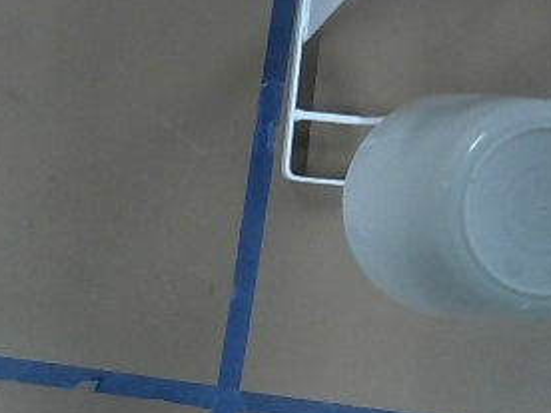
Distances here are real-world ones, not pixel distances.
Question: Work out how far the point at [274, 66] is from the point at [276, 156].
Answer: Approx. 0.038 m.

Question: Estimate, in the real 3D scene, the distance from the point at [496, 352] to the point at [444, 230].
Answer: Approx. 0.179 m.

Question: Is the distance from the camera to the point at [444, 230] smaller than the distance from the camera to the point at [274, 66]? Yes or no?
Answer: Yes.

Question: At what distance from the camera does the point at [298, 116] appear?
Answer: Approx. 0.388 m.

